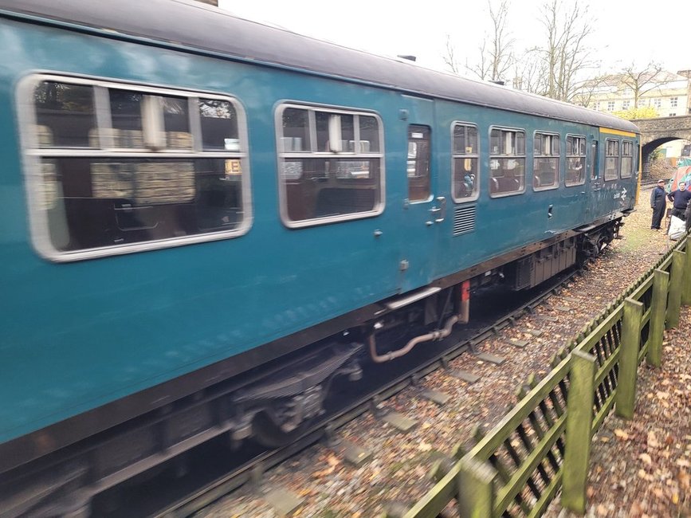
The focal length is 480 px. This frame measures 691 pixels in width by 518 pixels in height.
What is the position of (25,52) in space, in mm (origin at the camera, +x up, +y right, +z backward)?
(912, -1409, -2119)

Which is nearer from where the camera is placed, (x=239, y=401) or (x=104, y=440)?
(x=104, y=440)

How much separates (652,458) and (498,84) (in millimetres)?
4997

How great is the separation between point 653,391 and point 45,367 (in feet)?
15.8

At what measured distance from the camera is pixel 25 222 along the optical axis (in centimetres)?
215

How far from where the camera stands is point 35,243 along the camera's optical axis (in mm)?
2178

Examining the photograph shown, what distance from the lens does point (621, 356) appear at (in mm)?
3840

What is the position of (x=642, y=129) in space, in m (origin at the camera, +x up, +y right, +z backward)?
(9.61, 22.07, -35.69)

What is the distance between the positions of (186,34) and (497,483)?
2.89 metres

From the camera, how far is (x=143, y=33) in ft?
8.25

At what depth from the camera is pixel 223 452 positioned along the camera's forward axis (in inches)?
162

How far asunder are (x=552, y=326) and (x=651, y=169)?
43.4 m

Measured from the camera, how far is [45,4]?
2.16 m

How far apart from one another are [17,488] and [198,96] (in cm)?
227

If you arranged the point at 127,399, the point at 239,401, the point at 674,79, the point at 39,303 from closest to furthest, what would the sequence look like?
the point at 39,303 < the point at 127,399 < the point at 239,401 < the point at 674,79

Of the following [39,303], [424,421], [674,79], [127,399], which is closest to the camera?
[39,303]

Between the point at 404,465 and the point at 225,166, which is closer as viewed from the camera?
the point at 225,166

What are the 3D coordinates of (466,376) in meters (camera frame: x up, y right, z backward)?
(-1.30, 1.34, -5.31)

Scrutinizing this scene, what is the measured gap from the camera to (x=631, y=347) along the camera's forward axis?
12.5ft

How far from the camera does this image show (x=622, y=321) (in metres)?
3.77

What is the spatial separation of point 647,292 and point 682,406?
1123mm

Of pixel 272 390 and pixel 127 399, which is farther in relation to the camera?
pixel 272 390

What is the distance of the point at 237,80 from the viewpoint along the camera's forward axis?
2973 mm
